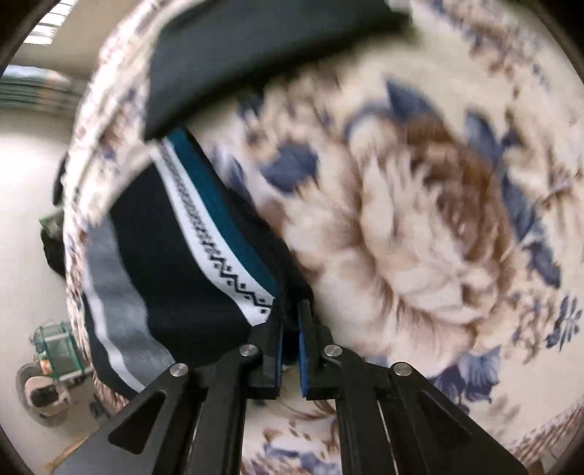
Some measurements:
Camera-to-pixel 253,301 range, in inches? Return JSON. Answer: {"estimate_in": 5.6}
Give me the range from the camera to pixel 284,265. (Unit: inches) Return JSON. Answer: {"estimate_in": 6.0}
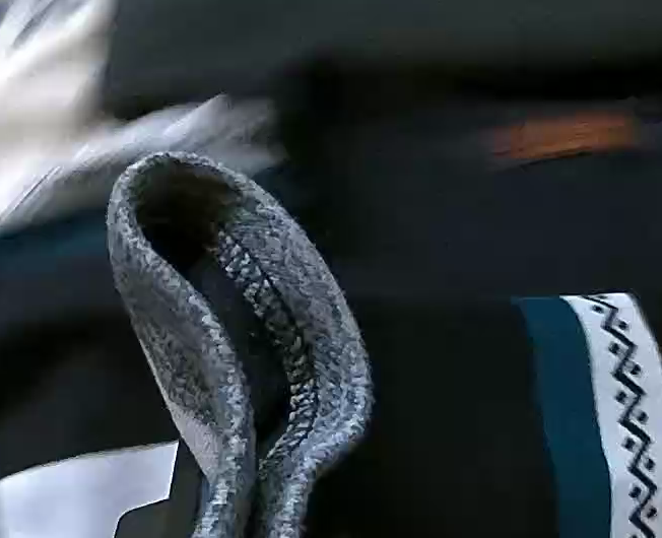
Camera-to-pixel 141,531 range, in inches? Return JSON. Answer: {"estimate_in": 3.5}
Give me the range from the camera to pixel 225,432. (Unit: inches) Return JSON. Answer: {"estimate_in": 3.6}
